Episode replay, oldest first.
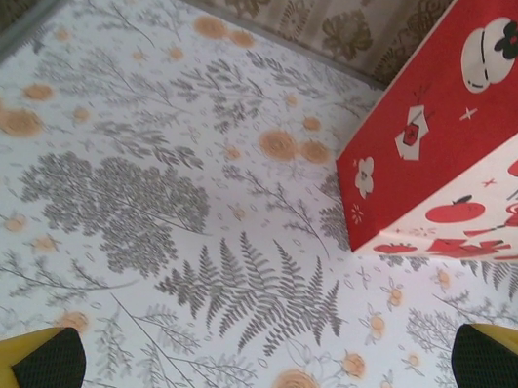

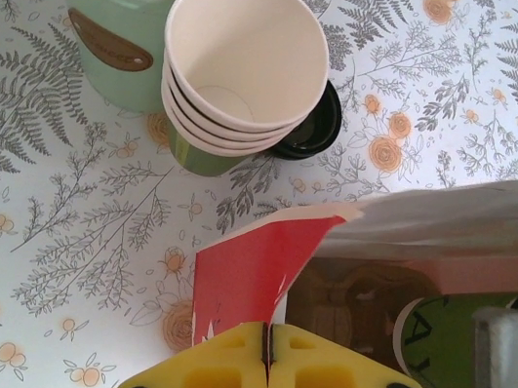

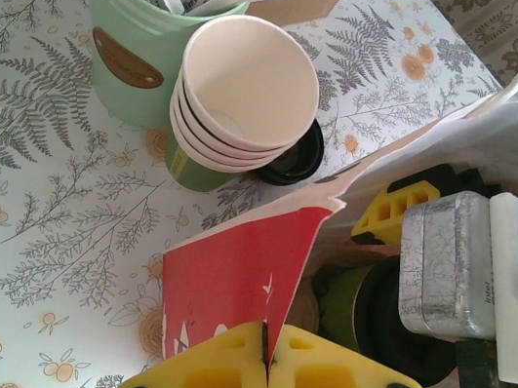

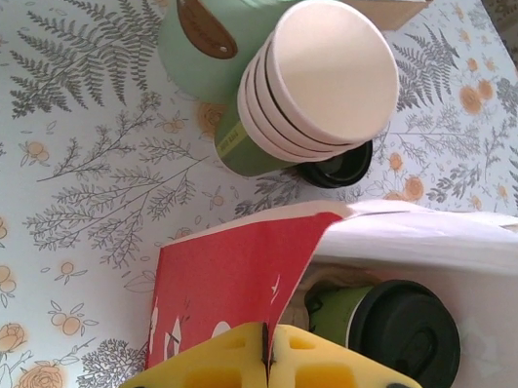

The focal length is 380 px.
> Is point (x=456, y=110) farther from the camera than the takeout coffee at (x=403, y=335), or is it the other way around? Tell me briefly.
Point (x=456, y=110).
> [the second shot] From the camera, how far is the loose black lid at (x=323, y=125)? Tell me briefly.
Depth: 35.7 cm.
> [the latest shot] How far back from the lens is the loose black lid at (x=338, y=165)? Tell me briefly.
About 38.0 cm.
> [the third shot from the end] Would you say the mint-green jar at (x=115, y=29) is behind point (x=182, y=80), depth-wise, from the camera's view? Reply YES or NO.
YES
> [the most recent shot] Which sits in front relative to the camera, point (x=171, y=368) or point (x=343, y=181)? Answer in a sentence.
The closer one is point (x=171, y=368).
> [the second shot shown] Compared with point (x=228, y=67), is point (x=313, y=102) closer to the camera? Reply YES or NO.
YES
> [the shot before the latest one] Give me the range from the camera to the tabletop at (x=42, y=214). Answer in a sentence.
The camera is 30.9 cm from the tabletop at (x=42, y=214).
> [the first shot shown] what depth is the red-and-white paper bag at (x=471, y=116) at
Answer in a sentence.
I'd say 22.5 cm.
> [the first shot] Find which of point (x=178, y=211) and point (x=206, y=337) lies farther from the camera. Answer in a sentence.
Point (x=178, y=211), it's more distant.
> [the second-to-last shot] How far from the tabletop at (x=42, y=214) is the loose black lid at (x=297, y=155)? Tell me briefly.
Approximately 24.1 cm.
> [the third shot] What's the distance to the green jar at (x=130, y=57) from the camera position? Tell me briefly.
Maybe 26.7 cm.
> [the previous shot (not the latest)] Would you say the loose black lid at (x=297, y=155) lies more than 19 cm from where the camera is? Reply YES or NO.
YES
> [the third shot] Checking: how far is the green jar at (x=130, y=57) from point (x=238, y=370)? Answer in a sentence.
It's about 25.0 cm.
